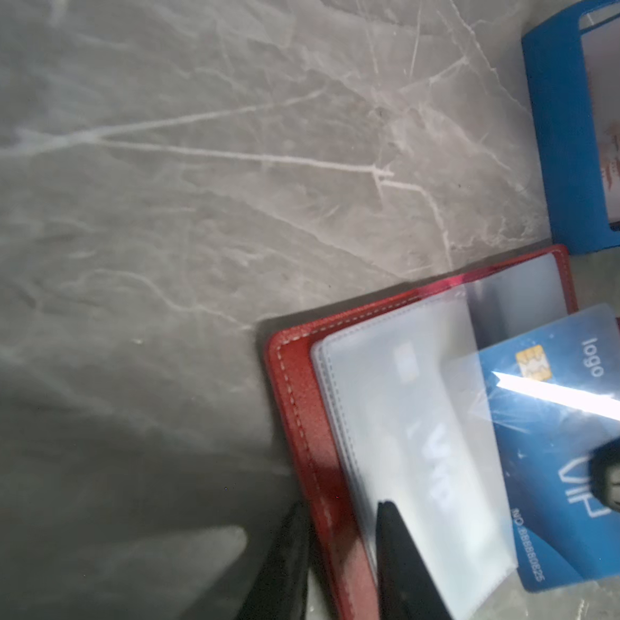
If the gripper visits the blue card at (x=556, y=527) and then comes home, is the homeward part of the trip rightward as seen from the wrist camera?
A. yes B. no
Answer: B
Of the blue card at (x=556, y=527) and the VIP card at (x=434, y=466), how many sit further left in the photo than the VIP card at (x=434, y=466): one or none?
A. one B. none
Answer: B
